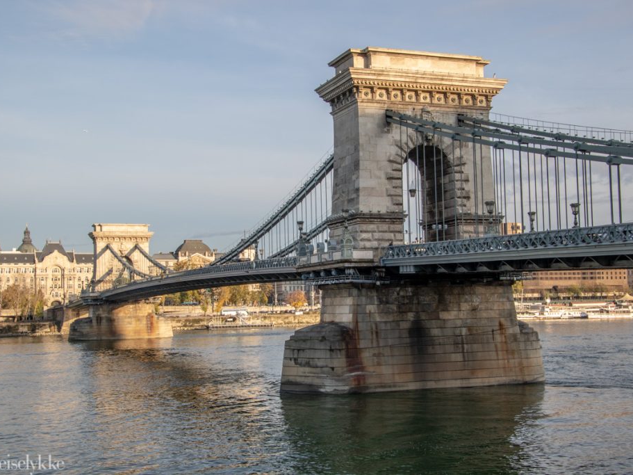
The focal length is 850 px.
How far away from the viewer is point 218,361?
7041 cm

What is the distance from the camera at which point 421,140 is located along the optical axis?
45.0 m

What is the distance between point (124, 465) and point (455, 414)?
14438 millimetres

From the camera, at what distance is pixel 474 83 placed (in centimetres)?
4547

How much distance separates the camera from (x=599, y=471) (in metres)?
27.9

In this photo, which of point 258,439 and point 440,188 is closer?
point 258,439

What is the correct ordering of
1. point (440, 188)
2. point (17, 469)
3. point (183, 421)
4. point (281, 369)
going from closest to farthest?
point (17, 469) < point (183, 421) < point (440, 188) < point (281, 369)

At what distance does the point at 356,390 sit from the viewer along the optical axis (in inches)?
1612

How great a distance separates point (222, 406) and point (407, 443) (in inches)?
542

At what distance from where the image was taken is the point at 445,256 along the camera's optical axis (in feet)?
124

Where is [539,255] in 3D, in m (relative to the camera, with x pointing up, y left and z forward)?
(-0.70, -8.66, 33.00)

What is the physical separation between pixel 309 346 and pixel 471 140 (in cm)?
1288

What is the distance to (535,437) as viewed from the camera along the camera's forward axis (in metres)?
32.8

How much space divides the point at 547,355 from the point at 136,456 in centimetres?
4088

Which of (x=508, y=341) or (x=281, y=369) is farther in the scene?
(x=281, y=369)

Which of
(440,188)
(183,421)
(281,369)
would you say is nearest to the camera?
(183,421)

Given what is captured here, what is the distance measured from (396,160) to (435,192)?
351 centimetres

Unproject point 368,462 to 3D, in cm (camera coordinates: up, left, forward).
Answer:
(-793, -184, 3012)

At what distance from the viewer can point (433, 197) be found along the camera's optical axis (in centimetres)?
4762

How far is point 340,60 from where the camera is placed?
149 feet

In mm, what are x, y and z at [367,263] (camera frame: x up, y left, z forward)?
(-1284, -2570, 42568)

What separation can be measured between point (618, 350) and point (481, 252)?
130 ft

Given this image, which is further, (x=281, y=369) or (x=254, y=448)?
(x=281, y=369)
